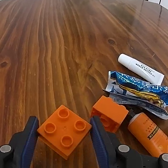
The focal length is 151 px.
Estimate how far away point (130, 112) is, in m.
0.143
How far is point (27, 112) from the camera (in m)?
0.170
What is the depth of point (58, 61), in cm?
23.5
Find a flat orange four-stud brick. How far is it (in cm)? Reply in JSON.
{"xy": [64, 132], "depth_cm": 10.6}
